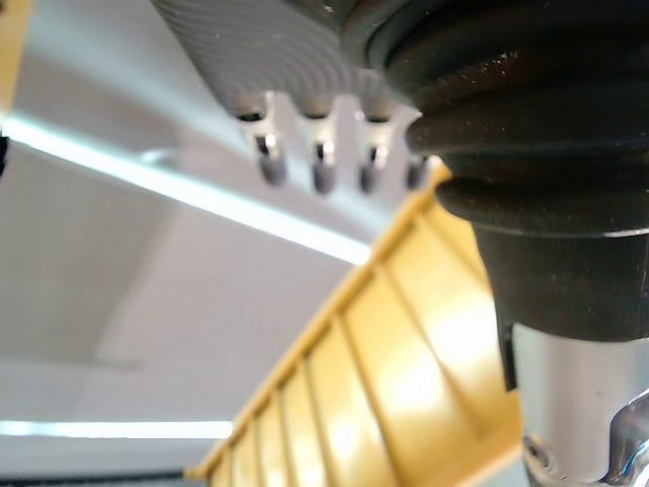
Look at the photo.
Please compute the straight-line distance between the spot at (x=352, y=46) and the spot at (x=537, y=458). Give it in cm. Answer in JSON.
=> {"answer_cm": 10.2}
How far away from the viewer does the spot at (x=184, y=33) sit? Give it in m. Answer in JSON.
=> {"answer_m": 0.081}
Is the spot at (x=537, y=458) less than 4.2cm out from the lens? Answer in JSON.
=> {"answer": false}
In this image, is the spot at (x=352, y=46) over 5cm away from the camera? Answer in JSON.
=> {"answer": true}
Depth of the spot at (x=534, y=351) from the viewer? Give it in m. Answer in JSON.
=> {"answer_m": 0.063}
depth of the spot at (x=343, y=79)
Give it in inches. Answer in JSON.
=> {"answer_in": 3.6}
